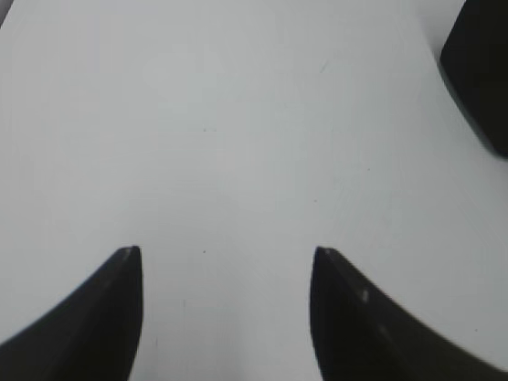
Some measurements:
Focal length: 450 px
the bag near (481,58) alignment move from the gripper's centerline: right 0.25 m, up 0.01 m
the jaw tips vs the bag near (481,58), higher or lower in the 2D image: lower
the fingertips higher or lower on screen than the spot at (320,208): lower
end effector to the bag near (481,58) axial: 0.34 m
